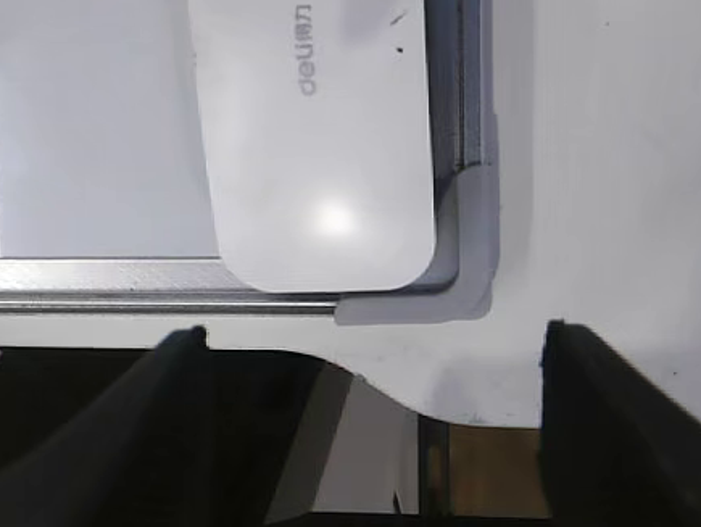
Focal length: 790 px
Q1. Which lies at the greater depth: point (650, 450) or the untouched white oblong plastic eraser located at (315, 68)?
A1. untouched white oblong plastic eraser located at (315, 68)

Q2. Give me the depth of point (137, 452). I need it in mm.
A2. 91

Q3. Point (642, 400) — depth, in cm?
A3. 9

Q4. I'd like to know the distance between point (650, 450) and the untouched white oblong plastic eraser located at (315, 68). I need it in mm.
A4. 144

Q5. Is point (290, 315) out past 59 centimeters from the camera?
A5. no

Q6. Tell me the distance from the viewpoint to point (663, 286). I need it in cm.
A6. 25

